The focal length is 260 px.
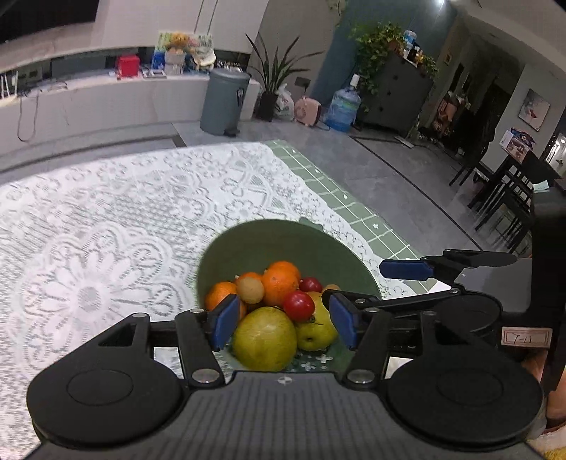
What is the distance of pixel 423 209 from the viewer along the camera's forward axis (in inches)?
67.81

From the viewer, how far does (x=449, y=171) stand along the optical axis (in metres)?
2.943

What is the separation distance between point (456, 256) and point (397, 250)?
1.024 feet

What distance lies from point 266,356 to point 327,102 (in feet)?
8.910

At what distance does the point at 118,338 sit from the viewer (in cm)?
7.6

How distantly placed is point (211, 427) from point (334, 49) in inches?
105.76

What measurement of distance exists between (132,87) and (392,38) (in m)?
2.392

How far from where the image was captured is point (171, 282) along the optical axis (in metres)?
0.299

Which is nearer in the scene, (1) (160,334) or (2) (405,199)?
(1) (160,334)

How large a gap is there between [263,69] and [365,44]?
3.728ft

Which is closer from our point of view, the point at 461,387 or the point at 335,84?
the point at 461,387

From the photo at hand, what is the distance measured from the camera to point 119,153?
115.3 centimetres

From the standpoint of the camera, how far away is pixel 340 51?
6.658 feet

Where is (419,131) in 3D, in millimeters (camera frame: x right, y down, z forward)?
(2128, -1642, 3527)

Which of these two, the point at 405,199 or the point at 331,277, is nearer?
the point at 331,277

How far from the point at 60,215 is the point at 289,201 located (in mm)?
412

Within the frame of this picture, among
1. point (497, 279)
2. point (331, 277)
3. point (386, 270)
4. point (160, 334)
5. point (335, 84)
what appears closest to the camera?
point (160, 334)

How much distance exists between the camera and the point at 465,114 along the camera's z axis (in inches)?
152.30

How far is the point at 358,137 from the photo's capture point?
243.5 centimetres

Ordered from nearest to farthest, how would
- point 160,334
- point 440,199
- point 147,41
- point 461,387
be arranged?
point 461,387
point 160,334
point 147,41
point 440,199

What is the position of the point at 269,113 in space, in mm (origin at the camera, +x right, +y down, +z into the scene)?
(-115, -977, 1935)

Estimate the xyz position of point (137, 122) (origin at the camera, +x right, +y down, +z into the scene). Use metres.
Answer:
(-0.921, -0.715, 1.358)

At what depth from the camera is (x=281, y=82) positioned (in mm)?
1809
